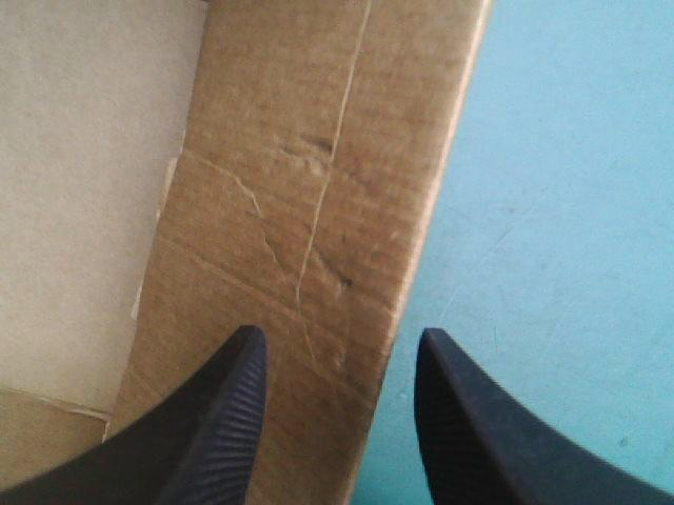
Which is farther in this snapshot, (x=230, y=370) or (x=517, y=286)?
(x=517, y=286)

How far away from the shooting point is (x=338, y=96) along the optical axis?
4.96 inches

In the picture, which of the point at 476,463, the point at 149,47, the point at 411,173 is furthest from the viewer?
the point at 149,47

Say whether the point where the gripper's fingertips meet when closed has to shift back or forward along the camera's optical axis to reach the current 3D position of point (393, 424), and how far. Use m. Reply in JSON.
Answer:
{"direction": "forward", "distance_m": 0.112}

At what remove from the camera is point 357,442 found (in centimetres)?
11.6

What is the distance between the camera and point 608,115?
0.744 feet

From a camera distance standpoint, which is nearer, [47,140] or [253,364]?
[253,364]

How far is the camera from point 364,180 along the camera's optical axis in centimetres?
11.8

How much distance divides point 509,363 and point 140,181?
0.18 meters

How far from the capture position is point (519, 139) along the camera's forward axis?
0.744 feet

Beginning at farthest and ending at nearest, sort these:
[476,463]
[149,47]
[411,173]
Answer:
1. [149,47]
2. [411,173]
3. [476,463]

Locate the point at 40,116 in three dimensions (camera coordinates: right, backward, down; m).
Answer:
(-0.117, -0.208, -0.044)

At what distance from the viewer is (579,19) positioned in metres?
0.22

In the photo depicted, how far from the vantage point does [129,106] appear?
0.21 metres

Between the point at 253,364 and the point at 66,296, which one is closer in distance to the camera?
the point at 253,364

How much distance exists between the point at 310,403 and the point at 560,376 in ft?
0.52

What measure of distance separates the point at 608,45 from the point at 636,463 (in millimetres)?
189

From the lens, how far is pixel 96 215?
21.3 cm

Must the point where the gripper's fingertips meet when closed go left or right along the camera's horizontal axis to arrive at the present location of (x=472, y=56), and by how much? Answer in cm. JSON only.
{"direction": "right", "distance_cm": 2.6}

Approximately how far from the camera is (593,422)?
240 millimetres

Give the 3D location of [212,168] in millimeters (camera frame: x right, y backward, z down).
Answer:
(-38, -161, -18)

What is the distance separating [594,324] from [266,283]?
0.552 ft

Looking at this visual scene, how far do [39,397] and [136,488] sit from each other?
0.19 metres

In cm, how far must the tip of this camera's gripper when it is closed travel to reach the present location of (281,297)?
2.4

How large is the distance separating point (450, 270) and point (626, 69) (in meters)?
0.11

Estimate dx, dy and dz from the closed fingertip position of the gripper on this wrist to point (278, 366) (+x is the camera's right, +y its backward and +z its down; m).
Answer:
(-0.016, -0.010, 0.003)

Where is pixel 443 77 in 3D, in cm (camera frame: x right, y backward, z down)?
(2.2, -10.6, -3.1)
